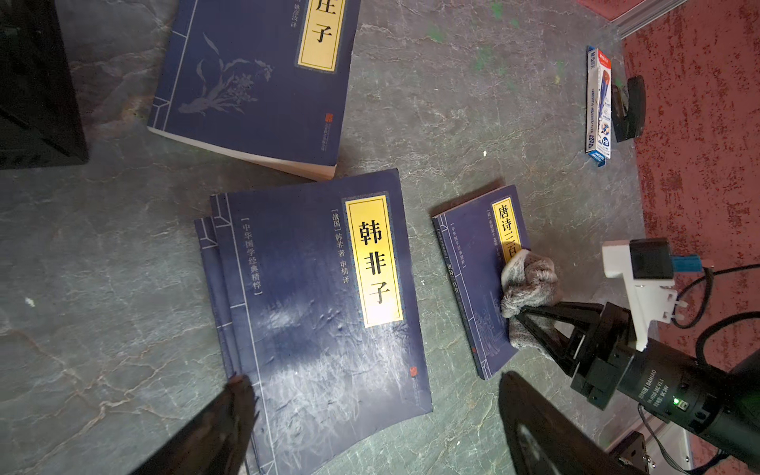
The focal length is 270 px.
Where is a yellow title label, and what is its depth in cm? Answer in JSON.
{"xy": [373, 256], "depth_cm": 19.7}
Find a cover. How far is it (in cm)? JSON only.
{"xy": [315, 241], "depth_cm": 18.9}
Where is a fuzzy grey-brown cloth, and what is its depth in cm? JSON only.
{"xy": [529, 276], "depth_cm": 31.4}
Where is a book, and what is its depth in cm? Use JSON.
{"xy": [251, 90], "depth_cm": 20.8}
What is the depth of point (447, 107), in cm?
32.2
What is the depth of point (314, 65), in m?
0.221
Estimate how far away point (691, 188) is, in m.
0.526
